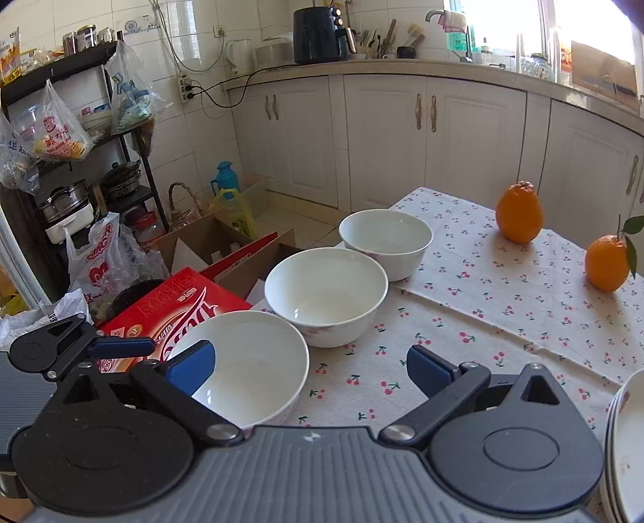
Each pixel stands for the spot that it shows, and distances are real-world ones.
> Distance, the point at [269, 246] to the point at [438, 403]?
About 77.0 cm
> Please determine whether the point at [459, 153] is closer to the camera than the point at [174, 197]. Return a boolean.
True
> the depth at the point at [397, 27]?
About 110.8 cm
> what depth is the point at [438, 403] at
About 6.8 cm
